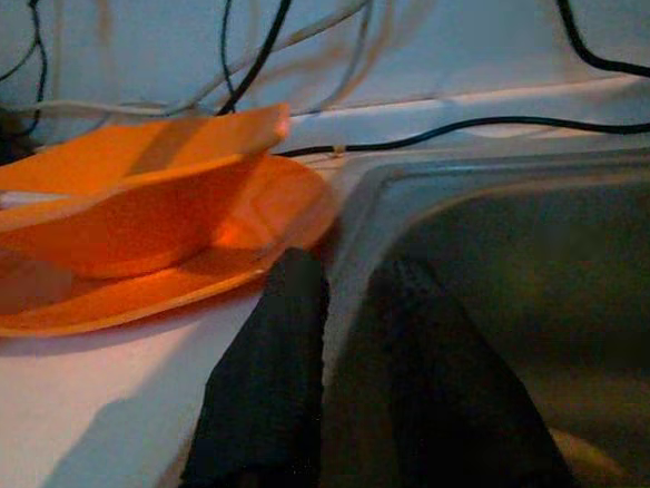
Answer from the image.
If I drew a straight line from pixel <364, 127> to pixel <442, 89>, how long would it be? (in cm) Format: JSON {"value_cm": 7.0}
Could you figure out which of pixel <237, 250> and pixel <498, 26> is farther away? Format: JSON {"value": "pixel <498, 26>"}
distance from pixel <498, 26> to pixel <247, 67>? (in cm) Format: JSON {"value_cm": 19.8}
